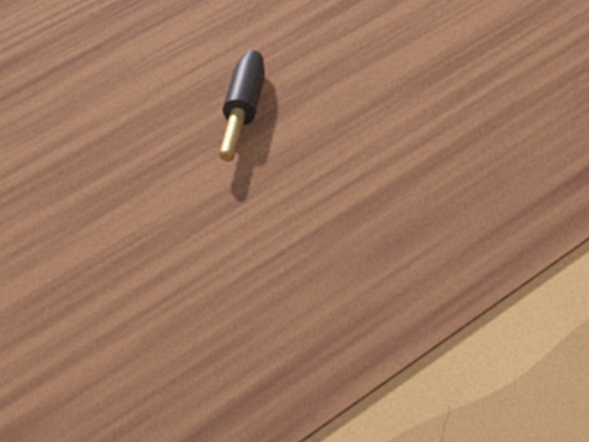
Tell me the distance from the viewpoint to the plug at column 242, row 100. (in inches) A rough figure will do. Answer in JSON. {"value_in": 8}
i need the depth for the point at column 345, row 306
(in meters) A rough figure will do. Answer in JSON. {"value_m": 0.16}
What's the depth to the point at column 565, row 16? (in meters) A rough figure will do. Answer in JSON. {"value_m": 0.22}
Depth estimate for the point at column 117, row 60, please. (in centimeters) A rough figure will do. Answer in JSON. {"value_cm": 25}
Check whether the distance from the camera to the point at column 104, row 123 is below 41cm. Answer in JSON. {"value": true}
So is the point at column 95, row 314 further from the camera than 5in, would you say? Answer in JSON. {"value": true}
